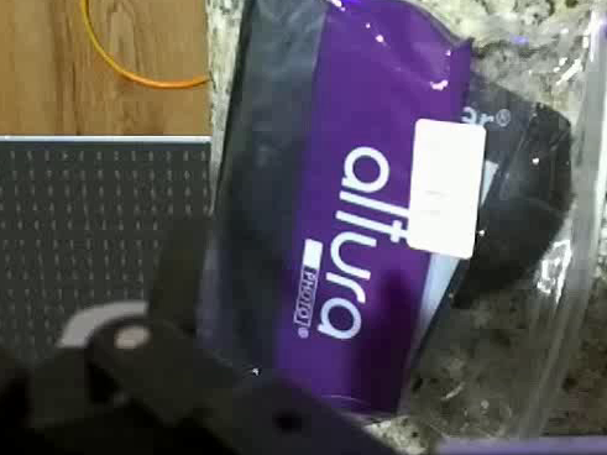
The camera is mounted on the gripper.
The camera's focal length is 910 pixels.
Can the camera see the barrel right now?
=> No.
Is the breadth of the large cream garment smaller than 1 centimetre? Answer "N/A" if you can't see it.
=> N/A
